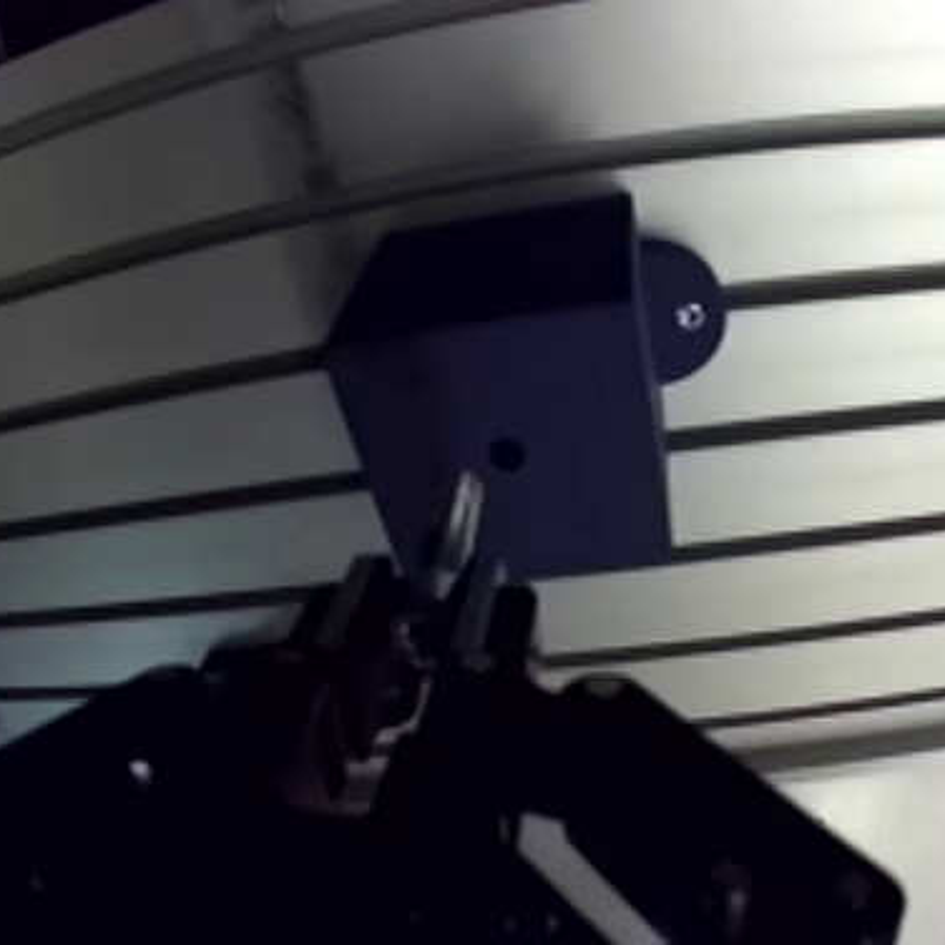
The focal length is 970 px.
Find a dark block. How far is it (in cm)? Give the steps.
Position in the image: (491, 358)
Edges: (347, 419), (651, 376)
Apparent span = sqrt((651 - 347)**2 + (419 - 376)**2) = 307 px
Real span ~ 7.4 cm
Distance = focal length * real span / apparent span = 970 * 7.4 / 307 = 23.4 cm
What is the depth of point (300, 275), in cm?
28.1
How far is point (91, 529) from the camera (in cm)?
34.6
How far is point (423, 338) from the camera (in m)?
0.22
